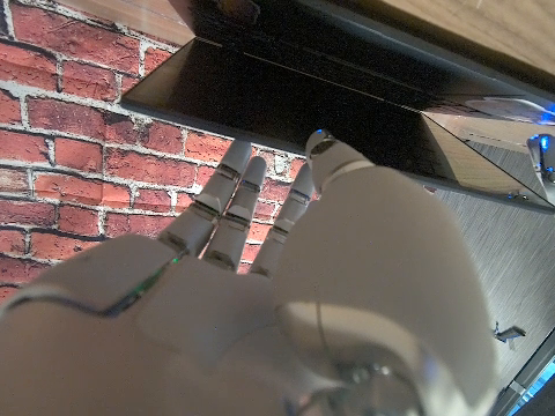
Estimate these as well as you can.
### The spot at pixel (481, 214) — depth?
147.7 cm or so.

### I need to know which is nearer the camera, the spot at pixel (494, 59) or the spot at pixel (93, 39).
The spot at pixel (494, 59) is the nearer one.

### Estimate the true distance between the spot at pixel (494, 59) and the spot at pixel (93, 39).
Somewhere around 61.3 cm.

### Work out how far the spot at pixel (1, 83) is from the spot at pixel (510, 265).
Looks like 216.8 cm.

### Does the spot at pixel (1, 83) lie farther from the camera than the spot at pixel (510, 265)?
no

